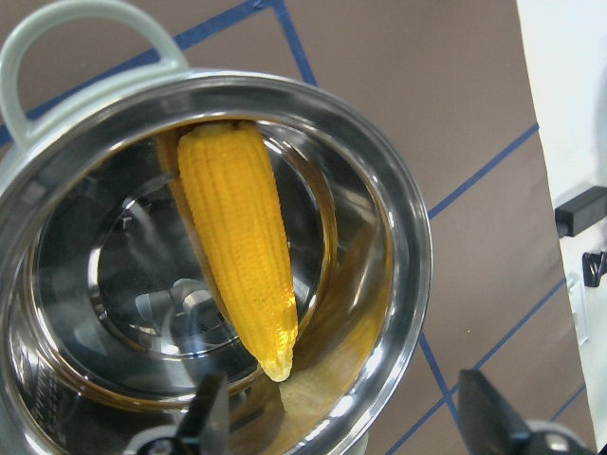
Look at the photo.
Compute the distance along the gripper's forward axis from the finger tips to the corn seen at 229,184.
About 78mm
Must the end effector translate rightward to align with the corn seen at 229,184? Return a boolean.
False
